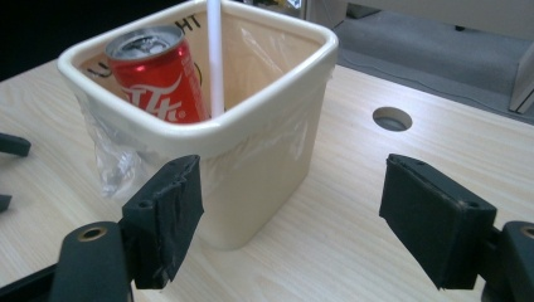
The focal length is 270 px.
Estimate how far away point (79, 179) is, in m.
0.303
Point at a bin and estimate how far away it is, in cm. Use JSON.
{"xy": [265, 156], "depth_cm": 18.1}
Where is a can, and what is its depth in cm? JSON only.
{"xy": [158, 78], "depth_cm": 18.2}
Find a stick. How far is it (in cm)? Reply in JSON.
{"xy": [214, 57], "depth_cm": 24.0}
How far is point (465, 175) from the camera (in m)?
0.291
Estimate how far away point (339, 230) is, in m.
0.254
